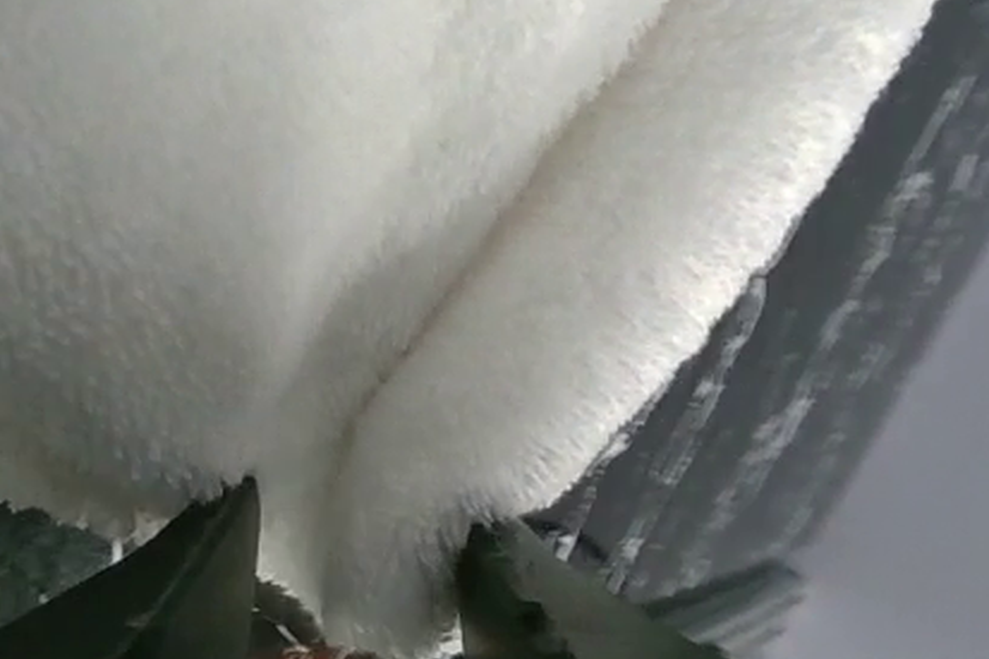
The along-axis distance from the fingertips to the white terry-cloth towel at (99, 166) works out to 0.01 meters.
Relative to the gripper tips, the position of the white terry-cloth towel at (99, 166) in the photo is higher.
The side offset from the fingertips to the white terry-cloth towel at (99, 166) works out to 0.03 meters left.
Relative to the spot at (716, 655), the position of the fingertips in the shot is higher.
